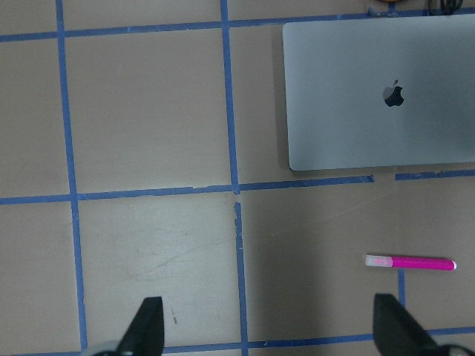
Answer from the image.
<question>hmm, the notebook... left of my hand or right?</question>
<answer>right</answer>
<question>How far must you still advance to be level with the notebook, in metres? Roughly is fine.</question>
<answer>about 0.36 metres</answer>
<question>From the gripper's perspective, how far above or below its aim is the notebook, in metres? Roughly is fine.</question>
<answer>up by 0.15 metres</answer>
